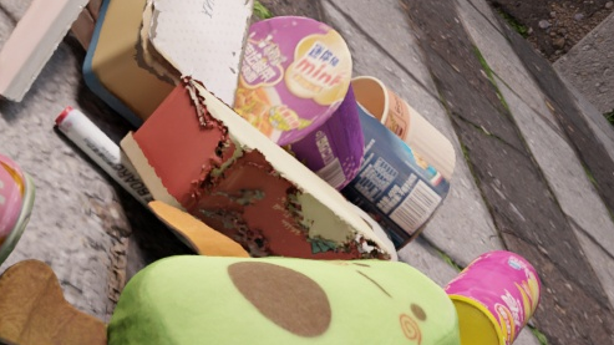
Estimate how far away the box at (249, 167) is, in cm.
68.8
